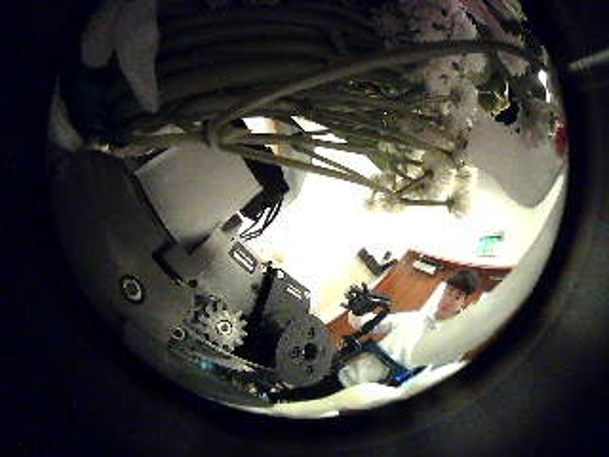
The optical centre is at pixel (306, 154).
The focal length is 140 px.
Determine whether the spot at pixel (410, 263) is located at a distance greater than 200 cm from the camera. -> no
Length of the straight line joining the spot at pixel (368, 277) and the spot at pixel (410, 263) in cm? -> 49.1 cm
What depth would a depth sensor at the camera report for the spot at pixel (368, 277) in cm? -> 114.7 cm
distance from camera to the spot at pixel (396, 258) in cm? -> 123.7 cm
